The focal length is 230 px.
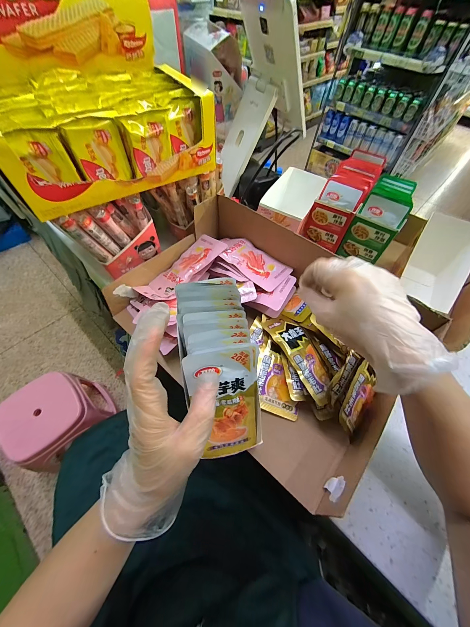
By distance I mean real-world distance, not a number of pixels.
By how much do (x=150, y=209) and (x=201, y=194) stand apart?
0.137m

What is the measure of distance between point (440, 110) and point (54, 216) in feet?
6.602

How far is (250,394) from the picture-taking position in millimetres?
261

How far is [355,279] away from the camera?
0.672ft

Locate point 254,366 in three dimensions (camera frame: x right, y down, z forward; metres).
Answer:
(0.021, 0.057, 0.255)

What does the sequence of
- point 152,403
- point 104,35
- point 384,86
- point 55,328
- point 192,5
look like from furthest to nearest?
point 384,86 → point 55,328 → point 192,5 → point 104,35 → point 152,403

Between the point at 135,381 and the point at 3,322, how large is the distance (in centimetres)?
158.5

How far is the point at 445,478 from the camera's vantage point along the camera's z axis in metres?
0.224

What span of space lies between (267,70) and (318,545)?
92.9cm

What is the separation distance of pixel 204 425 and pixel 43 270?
5.732ft

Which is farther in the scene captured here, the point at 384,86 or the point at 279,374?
the point at 384,86

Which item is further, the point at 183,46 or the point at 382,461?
the point at 183,46

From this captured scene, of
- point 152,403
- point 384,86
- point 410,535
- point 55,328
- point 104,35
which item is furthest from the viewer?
point 384,86

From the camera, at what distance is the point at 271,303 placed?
37.8 centimetres

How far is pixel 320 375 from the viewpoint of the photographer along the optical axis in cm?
33.5

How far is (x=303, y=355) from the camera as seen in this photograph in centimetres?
34.6

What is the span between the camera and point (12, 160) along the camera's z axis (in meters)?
0.248

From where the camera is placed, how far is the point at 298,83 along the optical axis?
16.85 inches

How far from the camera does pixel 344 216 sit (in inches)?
15.66

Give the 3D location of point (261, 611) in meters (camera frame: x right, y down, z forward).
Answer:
(0.023, 0.255, 0.201)

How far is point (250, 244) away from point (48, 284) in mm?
1484

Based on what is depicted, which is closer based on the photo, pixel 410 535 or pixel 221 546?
pixel 410 535

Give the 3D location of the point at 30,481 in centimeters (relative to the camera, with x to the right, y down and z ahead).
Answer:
(-77.9, 64.0, 89.7)
